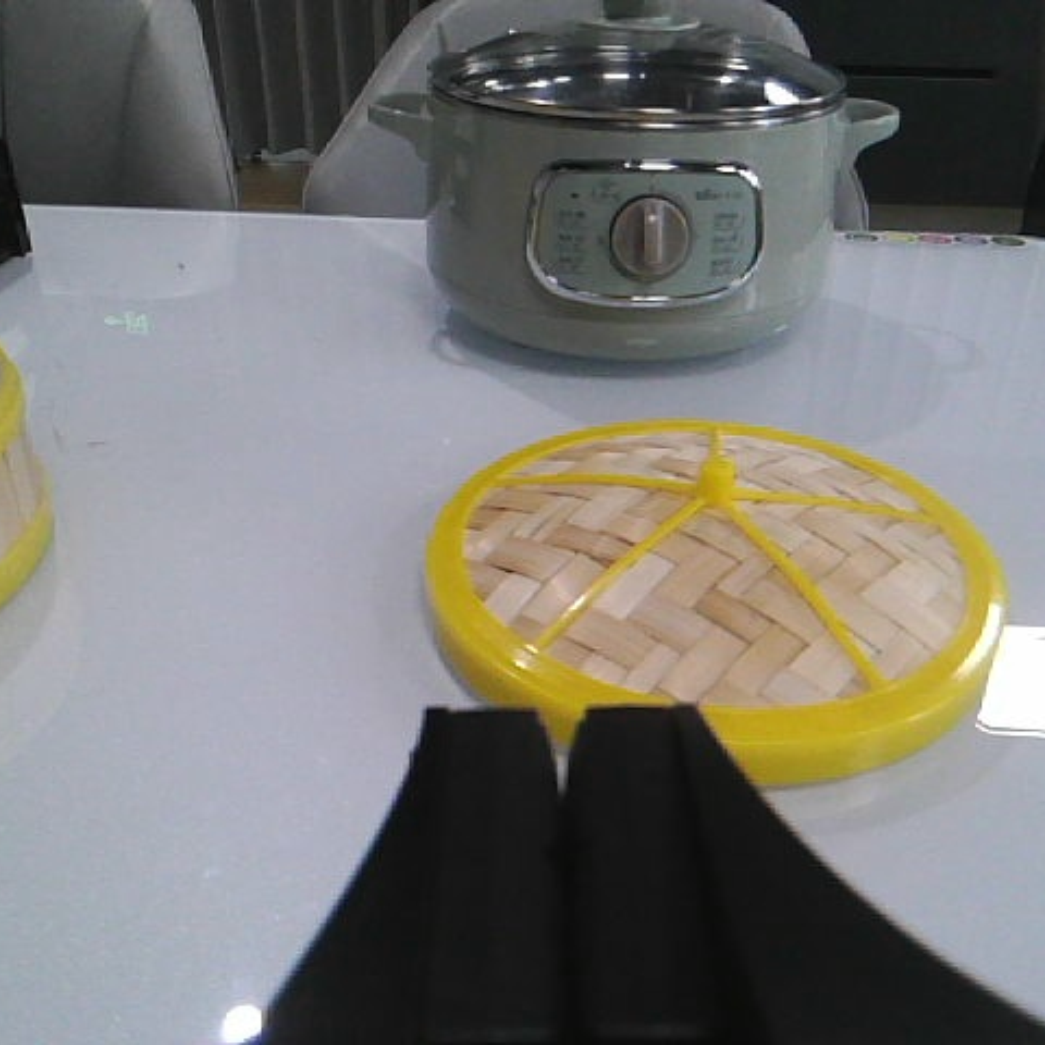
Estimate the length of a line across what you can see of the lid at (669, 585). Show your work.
True span ≈ 20.6 cm
Endpoints: (434, 536), (992, 653)
Span in the image = √((992 - 434)² + (653 - 536)²) = 570 px
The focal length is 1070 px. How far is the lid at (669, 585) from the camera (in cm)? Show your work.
Depth = focal length · true span / span in the image = 1070 · 20.6 / 570 = 38.7 cm
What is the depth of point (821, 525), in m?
0.41
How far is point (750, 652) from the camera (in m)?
0.35
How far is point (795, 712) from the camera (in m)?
0.34
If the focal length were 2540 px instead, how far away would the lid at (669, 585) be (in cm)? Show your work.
Depth = focal length · true span / span in the image = 2540 · 20.6 / 570 = 91.8 cm
